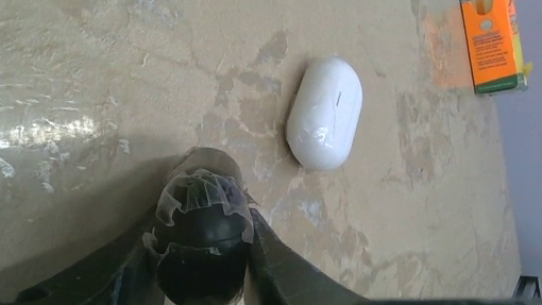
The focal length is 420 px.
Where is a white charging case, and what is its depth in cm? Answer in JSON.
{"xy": [327, 104], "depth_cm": 20.5}
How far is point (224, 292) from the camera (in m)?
0.110
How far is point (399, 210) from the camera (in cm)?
31.0
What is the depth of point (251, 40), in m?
0.202
